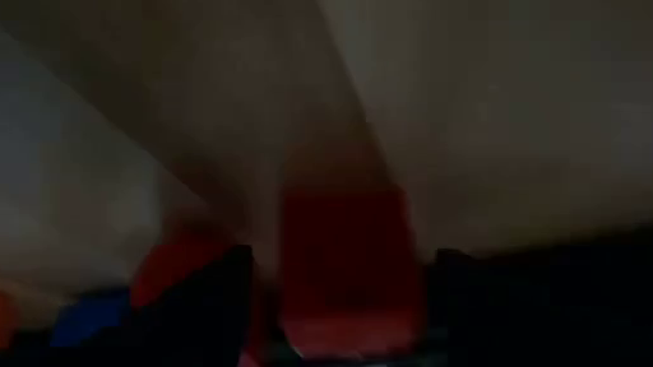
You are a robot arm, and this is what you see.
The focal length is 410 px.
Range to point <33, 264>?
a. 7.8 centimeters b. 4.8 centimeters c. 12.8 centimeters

c

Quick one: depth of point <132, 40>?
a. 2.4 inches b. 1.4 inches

a

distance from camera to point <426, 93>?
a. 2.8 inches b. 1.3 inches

a

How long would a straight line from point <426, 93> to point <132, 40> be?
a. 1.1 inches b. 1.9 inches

b

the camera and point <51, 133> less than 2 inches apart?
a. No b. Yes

a

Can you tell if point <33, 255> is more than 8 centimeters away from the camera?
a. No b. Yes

b

